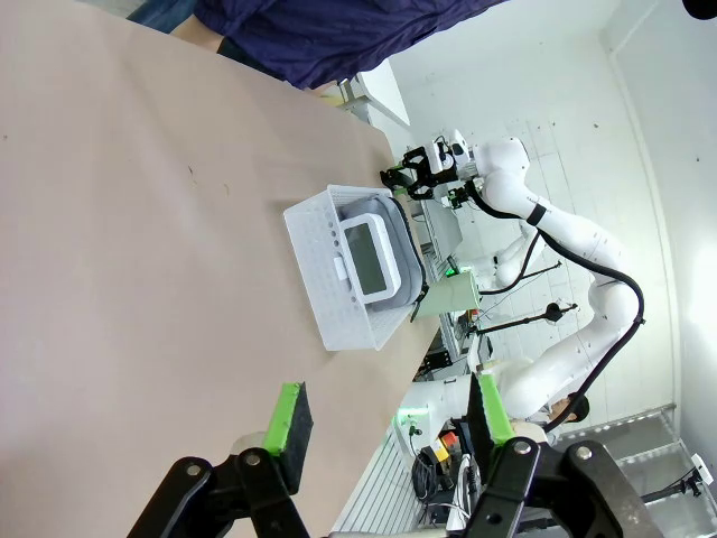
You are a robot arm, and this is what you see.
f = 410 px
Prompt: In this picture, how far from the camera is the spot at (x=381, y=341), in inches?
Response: 20.4

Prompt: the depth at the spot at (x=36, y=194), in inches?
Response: 8.2

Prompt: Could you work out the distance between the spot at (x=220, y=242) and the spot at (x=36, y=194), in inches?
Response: 7.7

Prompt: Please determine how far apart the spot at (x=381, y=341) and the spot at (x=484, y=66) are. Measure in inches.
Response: 119.0

